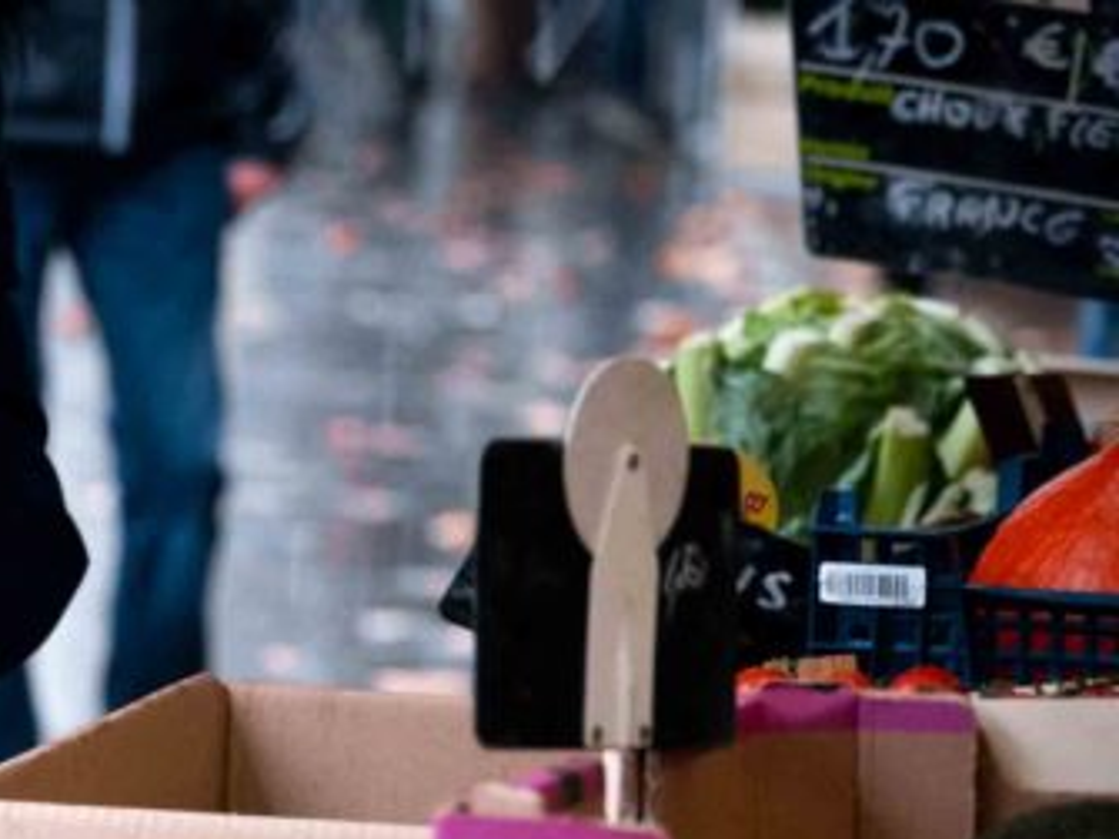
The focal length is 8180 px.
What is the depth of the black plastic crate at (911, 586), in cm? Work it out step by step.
Opposite edges: (857, 500), (857, 665)
Real size ≈ 15.5 cm
Size in pixels = 665 - 500 = 165 px
Distance = focal length × real size / size in pixels = 8180 × 15.5 / 165 = 768.4 cm
